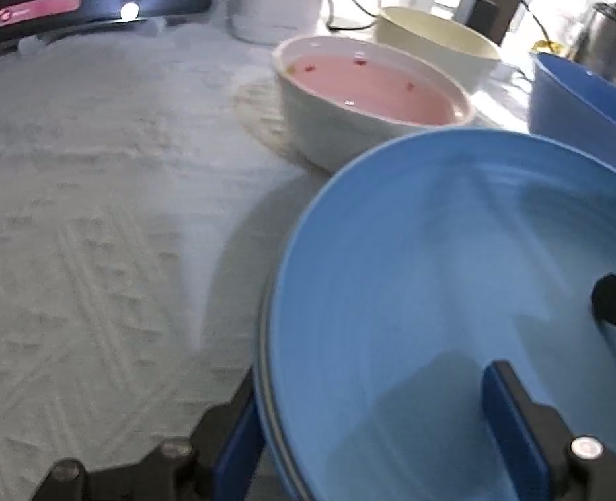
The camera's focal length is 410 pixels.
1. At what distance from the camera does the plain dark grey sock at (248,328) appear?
I can't spot any plain dark grey sock.
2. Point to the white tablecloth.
(51,238)
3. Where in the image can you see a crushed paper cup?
This photo doesn't show any crushed paper cup.
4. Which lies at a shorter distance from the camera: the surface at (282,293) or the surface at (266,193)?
The surface at (282,293).
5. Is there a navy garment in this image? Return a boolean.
False
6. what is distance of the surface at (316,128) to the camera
About 19.5 cm.
